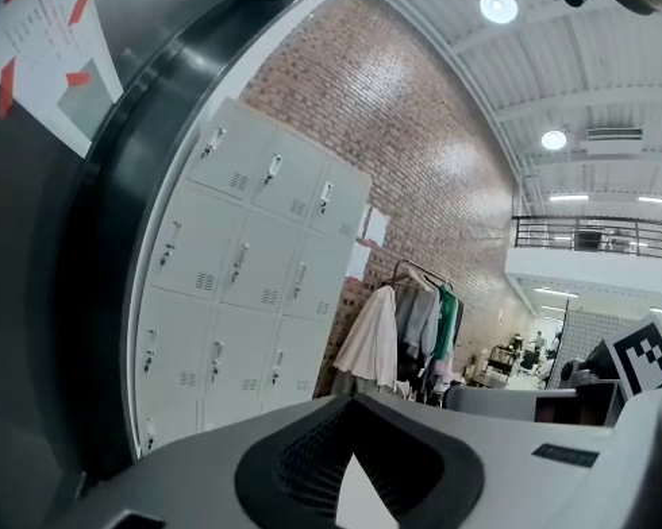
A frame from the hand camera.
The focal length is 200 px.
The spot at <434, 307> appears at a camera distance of 58.6 in.
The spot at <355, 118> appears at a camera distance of 64.6 in.
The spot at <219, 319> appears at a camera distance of 31.9 in.
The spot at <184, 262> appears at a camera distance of 29.2 in.
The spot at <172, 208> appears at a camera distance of 28.1 in.
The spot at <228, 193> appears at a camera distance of 32.4 in.
